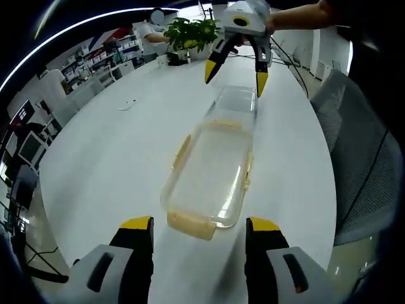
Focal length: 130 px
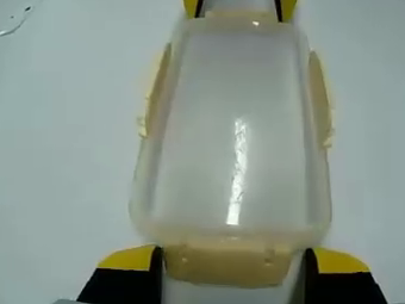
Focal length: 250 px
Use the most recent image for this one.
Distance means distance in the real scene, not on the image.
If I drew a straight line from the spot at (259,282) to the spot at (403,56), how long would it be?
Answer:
The segment joining the spot at (259,282) and the spot at (403,56) has a length of 23.9 centimetres.
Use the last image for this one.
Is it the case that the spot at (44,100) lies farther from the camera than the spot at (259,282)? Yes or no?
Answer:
yes
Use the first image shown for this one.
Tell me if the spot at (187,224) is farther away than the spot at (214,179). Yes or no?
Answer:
no
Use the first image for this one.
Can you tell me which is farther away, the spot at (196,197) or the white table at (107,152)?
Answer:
As for the spot at (196,197) and the white table at (107,152), the farther away is the white table at (107,152).
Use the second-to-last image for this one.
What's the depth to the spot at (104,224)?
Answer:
The spot at (104,224) has a depth from the camera of 16.1 centimetres.
